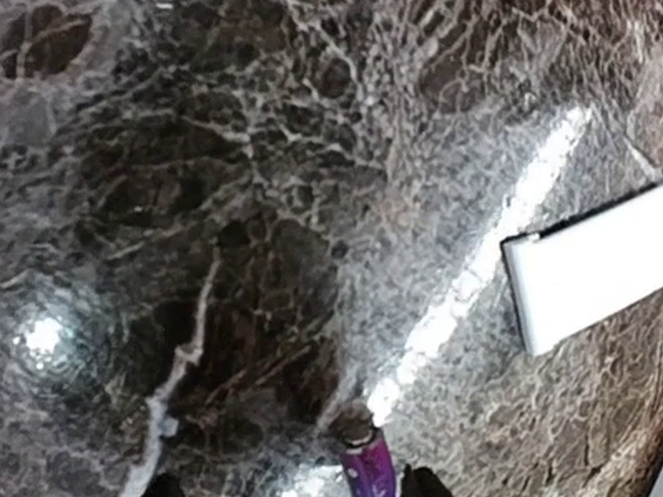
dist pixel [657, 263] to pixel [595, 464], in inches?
Around 2.2 in.
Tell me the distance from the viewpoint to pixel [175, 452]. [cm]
I'd say 11.3 cm.
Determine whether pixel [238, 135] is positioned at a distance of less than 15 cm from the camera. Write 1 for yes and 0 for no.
1
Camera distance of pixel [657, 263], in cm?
It's 12.3 cm away.
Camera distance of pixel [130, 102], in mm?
Maybe 100 mm.
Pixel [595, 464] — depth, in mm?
That's 135 mm.
